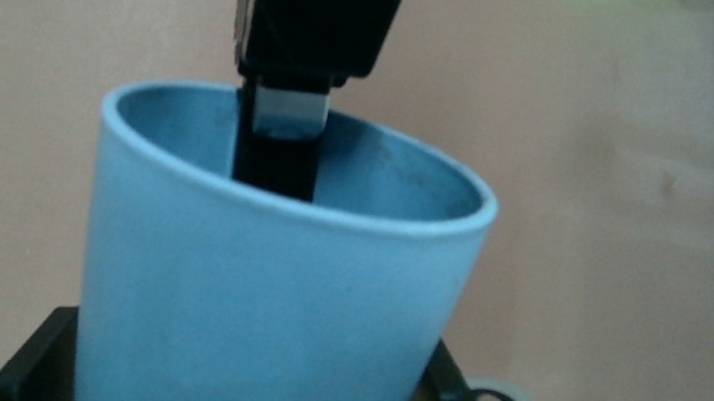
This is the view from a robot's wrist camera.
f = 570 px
### Estimate the vertical offset, in the gripper's frame, from the end-effector axis to the light-blue cup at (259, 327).
Options: 3.7 centimetres down | 3.7 centimetres up
3.7 centimetres up

### To get my fingers lined up with the light-blue cup, which way and how far do I move sideways (centimeters)?
0.8 centimetres to the right.

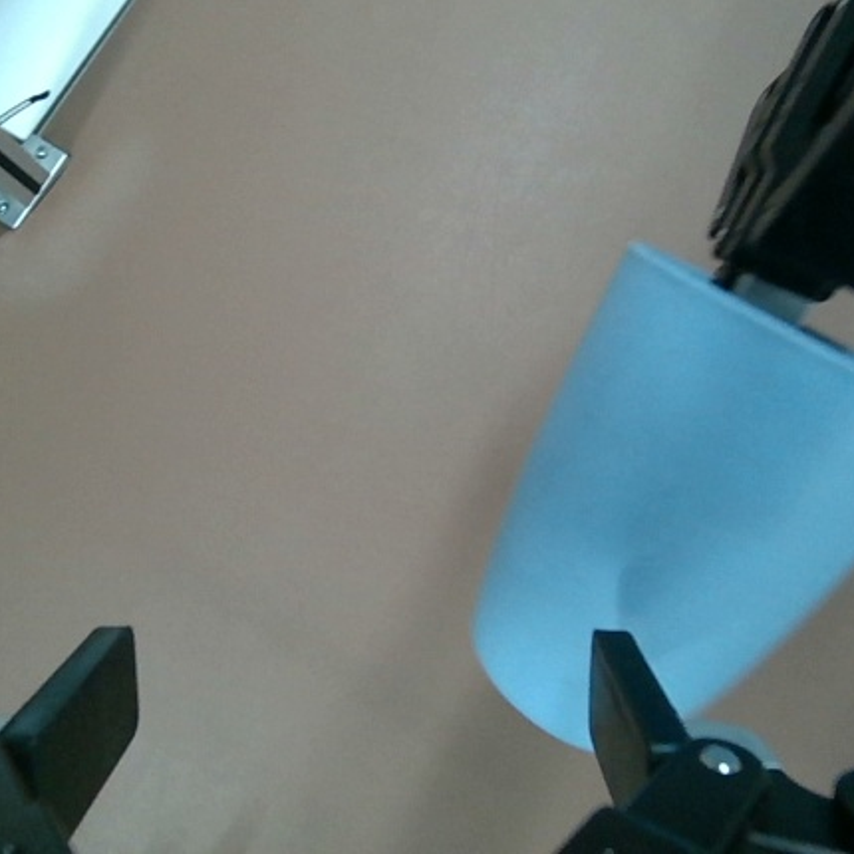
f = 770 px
### Estimate the vertical offset, in the gripper's frame, from the end-effector axis to the light-blue cup.
Options: 4.5 centimetres down | 4.5 centimetres up
4.5 centimetres up

### To get my fingers lined up with the light-blue cup, which way and how far do I move sideways?
Options: 8.1 centimetres to the right | 8.1 centimetres to the left
8.1 centimetres to the right

